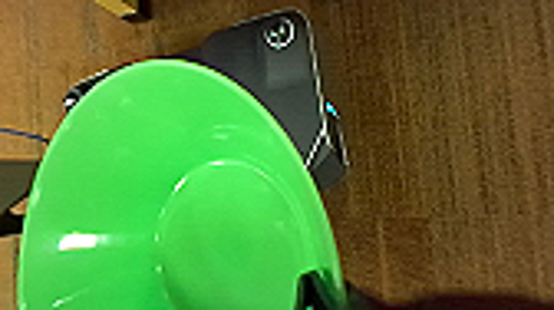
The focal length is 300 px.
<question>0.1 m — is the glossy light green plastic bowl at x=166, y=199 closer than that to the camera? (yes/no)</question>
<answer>No.</answer>
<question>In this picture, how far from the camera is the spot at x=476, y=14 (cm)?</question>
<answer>~69.2 cm.</answer>
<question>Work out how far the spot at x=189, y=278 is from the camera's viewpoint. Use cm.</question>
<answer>~17.9 cm.</answer>
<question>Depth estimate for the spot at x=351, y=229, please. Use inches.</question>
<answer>~30.9 in.</answer>
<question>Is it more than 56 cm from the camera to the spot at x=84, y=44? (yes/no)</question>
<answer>Yes.</answer>
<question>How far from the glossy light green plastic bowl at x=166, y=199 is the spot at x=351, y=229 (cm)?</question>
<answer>~67.2 cm.</answer>
